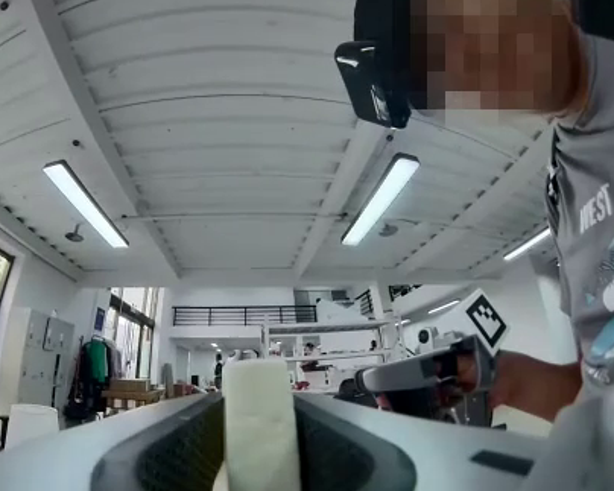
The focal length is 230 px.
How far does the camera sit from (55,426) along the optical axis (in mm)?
219

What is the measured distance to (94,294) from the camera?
315.4cm

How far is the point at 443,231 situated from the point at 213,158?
10.443 ft

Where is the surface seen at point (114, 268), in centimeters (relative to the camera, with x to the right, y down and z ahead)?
(-309.5, 27.6, 291.5)

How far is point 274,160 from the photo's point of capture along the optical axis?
1.929 m

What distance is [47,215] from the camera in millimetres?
1621

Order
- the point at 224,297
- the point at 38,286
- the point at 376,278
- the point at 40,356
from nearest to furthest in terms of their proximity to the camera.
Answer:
1. the point at 40,356
2. the point at 38,286
3. the point at 376,278
4. the point at 224,297

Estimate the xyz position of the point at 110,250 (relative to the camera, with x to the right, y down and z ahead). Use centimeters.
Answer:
(-269.0, -3.3, 247.2)

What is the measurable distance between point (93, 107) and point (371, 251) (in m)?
3.705

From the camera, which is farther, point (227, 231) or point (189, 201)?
point (227, 231)

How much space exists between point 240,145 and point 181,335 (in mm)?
5693

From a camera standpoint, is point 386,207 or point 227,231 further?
point 227,231

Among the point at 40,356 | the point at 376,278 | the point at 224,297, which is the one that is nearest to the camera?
the point at 40,356

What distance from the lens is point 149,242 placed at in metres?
2.257

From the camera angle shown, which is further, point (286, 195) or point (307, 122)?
point (286, 195)

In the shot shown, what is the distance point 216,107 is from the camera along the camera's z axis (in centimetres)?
140.8

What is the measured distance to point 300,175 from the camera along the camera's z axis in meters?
2.118

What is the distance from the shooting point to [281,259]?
351.3cm

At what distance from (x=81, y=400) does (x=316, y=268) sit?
425.3cm

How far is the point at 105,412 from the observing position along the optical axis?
2186 mm

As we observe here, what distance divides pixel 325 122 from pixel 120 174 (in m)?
1.653

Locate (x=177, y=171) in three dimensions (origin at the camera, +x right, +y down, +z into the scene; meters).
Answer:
(-1.077, -0.686, 1.771)

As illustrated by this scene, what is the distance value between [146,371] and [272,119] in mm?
6817
